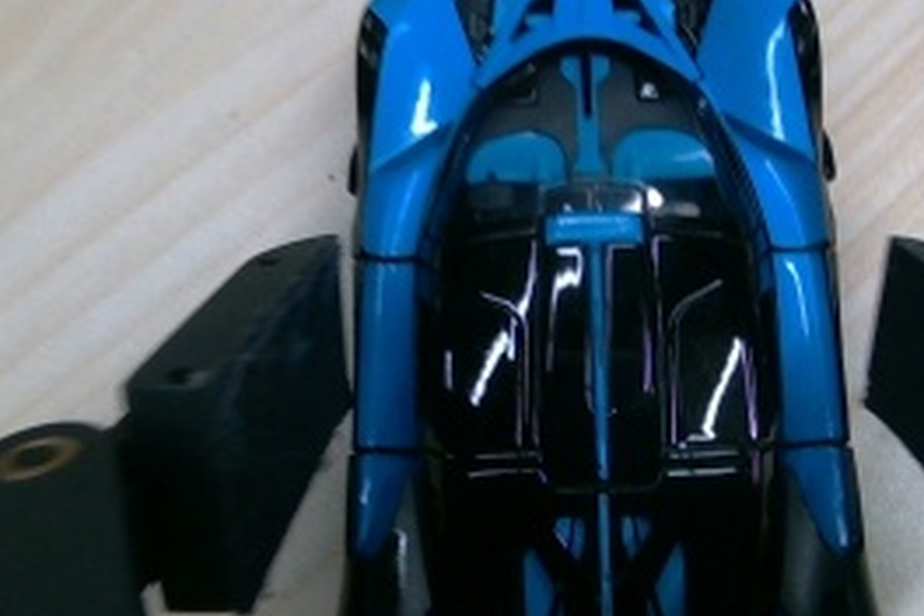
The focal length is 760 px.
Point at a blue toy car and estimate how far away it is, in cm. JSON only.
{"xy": [600, 484], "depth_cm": 7.9}
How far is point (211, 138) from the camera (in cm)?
13.6
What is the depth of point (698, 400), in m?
0.081
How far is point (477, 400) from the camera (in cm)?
8.2
